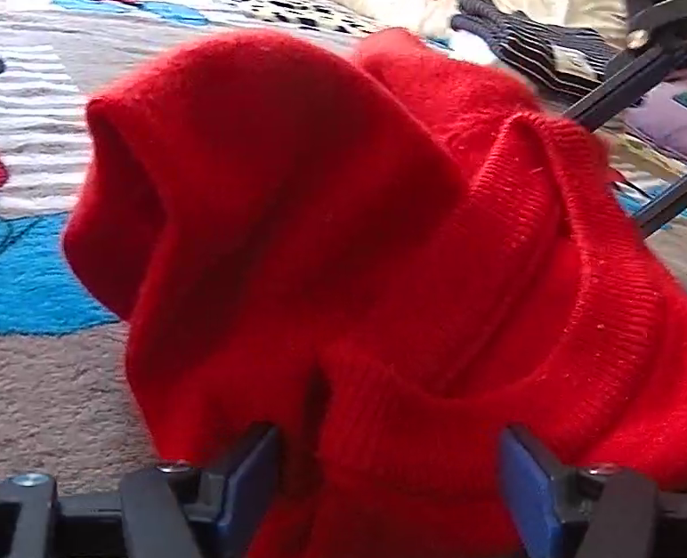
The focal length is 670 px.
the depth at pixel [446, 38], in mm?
1009 mm

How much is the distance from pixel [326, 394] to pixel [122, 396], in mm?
73 mm

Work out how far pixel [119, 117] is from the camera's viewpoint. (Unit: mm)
122 mm

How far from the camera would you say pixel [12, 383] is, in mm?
175 mm

